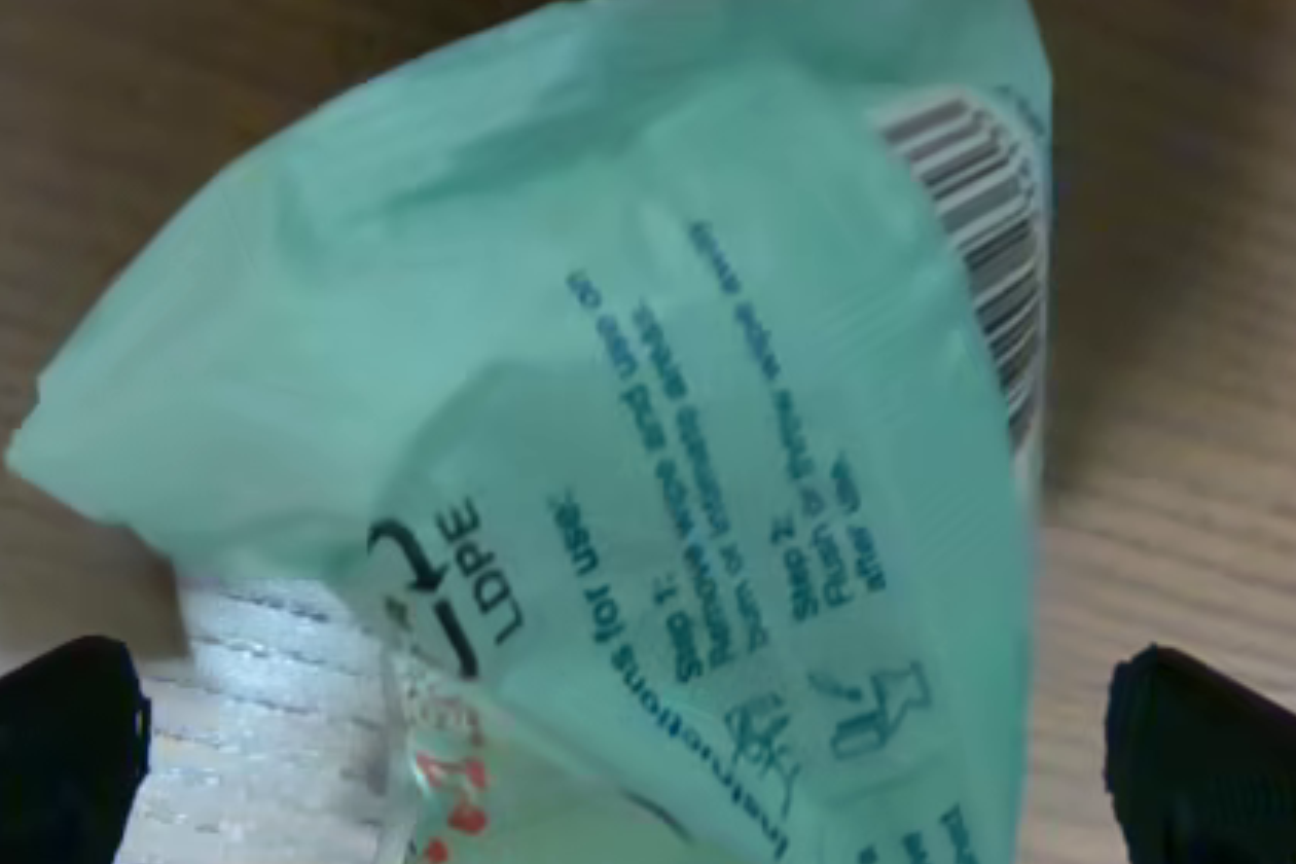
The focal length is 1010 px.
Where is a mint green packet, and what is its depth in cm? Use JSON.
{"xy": [563, 362], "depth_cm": 5.6}
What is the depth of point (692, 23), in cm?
6.9
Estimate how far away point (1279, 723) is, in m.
0.073
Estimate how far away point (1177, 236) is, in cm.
10.8
